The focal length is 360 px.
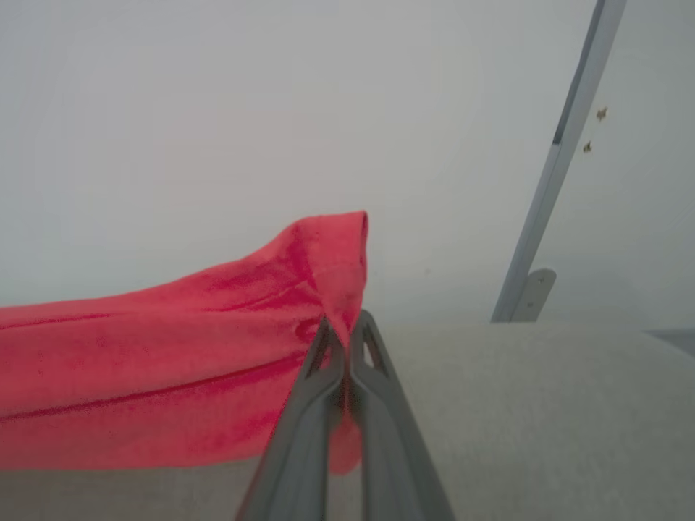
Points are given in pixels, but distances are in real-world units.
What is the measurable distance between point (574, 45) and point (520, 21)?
0.051 m

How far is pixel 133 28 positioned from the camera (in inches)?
9.45

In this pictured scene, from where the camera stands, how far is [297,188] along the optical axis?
320 mm

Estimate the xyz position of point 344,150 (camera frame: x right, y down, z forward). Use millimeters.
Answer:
(-3, -94, 304)

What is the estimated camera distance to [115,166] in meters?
0.295

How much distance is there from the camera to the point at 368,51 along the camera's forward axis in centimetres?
26.3

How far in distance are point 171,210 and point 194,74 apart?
12.1cm

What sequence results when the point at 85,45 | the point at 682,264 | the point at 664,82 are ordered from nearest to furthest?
the point at 85,45, the point at 664,82, the point at 682,264

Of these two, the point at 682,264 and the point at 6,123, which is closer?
the point at 6,123

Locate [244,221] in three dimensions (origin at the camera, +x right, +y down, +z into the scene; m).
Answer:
(-0.098, -0.037, 0.335)

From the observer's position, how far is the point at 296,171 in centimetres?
31.1

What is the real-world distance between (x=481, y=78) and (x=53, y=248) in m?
0.418

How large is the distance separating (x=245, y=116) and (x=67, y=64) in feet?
0.434

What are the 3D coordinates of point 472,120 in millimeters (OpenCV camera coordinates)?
(104, -117, 299)

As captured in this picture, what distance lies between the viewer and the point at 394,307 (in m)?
0.410

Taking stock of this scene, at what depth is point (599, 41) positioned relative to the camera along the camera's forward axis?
291mm

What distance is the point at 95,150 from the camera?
285mm

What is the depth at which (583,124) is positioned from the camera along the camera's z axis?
1.105ft

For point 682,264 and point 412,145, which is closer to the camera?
point 412,145

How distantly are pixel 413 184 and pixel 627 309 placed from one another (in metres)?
0.388

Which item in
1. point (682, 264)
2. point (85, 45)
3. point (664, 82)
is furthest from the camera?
point (682, 264)

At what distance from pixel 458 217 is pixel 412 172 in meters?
0.070

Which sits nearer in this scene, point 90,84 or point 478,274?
point 90,84
